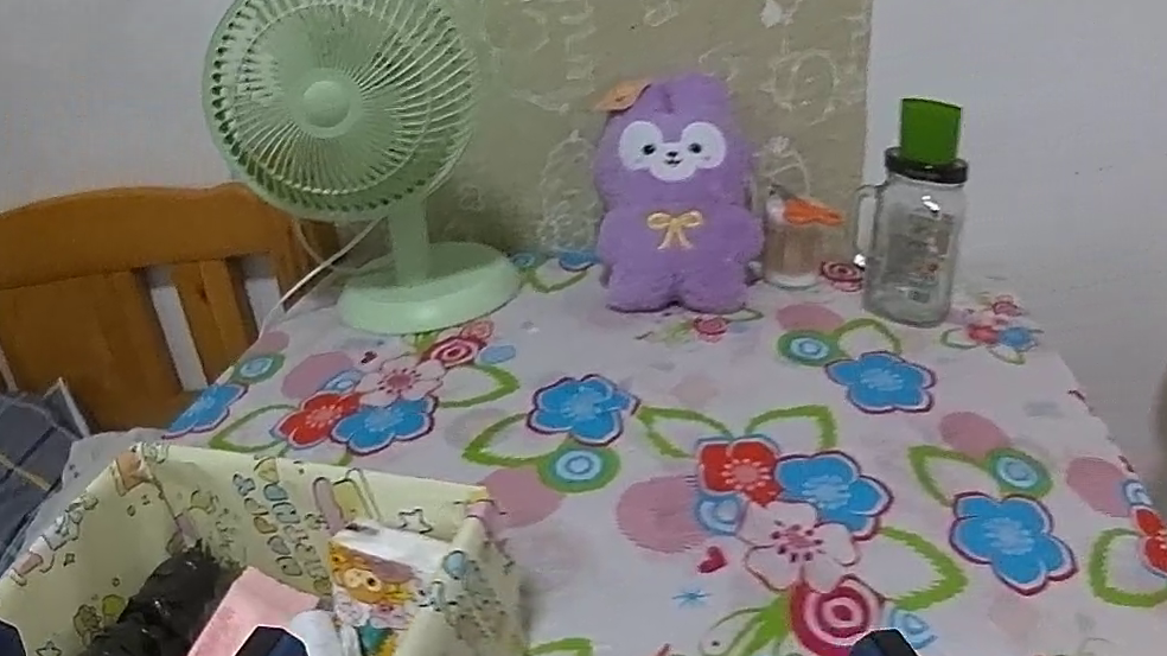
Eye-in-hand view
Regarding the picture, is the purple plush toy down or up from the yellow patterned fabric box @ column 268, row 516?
up
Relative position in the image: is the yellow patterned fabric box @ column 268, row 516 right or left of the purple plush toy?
left
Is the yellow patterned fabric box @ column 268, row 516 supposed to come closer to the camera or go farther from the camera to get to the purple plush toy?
farther
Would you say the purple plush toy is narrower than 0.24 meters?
yes
